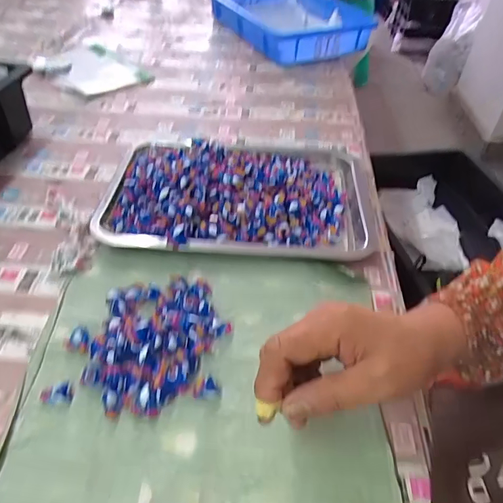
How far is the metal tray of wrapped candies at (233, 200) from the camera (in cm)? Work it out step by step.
Edges: (91, 216), (379, 232)
Physical span ≈ 35.2 cm
Apparent span = √((379 - 91)² + (232 - 216)²) = 288 px
Focal length ≈ 420 px
Distance from the camera = focal length × physical span / apparent span = 420 × 35.2 / 288 = 51.3 cm
